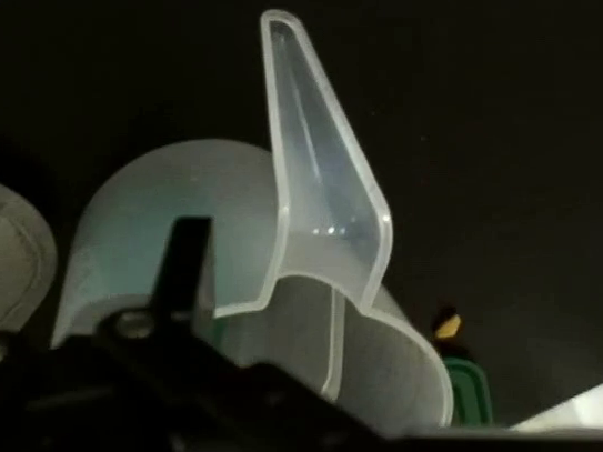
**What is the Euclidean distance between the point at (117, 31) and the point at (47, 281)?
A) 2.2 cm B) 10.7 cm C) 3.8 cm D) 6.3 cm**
B

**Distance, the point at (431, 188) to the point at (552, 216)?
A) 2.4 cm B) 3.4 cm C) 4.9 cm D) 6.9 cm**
D

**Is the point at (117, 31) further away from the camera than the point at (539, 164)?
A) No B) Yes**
A

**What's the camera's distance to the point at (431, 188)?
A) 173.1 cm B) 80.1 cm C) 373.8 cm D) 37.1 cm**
D

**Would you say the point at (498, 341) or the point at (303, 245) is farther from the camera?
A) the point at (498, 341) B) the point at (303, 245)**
A

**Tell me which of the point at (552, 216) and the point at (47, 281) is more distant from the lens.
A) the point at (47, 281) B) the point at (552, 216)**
B

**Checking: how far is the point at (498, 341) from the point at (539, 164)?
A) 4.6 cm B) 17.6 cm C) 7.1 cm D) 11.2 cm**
D

